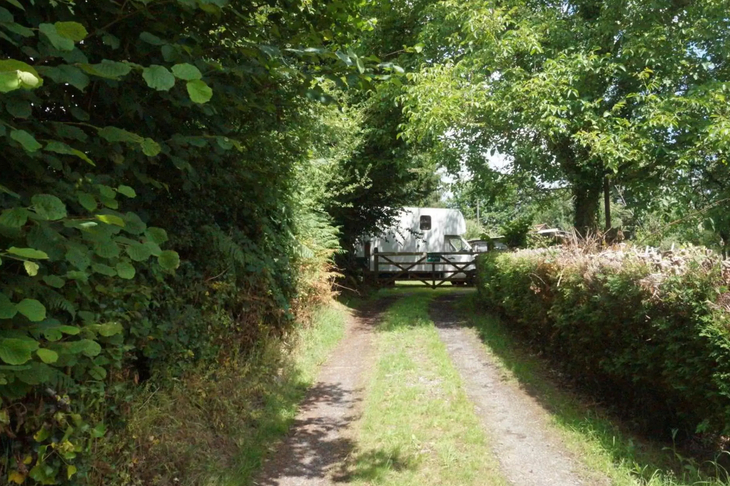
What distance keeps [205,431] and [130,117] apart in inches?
113

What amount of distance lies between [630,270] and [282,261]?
4.77 metres

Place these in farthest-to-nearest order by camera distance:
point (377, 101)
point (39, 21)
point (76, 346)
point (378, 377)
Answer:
1. point (377, 101)
2. point (378, 377)
3. point (39, 21)
4. point (76, 346)

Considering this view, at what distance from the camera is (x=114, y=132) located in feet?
7.82

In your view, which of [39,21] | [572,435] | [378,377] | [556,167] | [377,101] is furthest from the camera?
[377,101]

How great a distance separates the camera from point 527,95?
9792 mm

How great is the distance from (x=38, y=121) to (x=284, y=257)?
545 cm

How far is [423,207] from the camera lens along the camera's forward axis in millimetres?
25722

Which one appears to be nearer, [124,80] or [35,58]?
[35,58]

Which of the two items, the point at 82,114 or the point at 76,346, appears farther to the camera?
the point at 82,114

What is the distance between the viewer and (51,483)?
2.72 meters

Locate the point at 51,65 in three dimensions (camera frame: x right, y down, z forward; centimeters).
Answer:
(-149, -84, 258)

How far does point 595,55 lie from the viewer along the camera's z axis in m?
10.4

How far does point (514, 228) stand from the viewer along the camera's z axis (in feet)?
47.6

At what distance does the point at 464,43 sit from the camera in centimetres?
1133

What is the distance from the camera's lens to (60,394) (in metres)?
2.82

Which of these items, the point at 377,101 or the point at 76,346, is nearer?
the point at 76,346

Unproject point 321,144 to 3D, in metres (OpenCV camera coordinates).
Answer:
(-0.80, -1.83, 9.90)

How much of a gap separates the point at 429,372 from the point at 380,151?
9.86 meters

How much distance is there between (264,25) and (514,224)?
38.1 feet

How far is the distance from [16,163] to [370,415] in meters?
4.43

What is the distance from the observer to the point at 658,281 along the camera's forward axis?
4538mm

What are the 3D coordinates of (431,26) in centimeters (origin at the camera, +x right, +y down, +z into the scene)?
(149, -486, 1198)
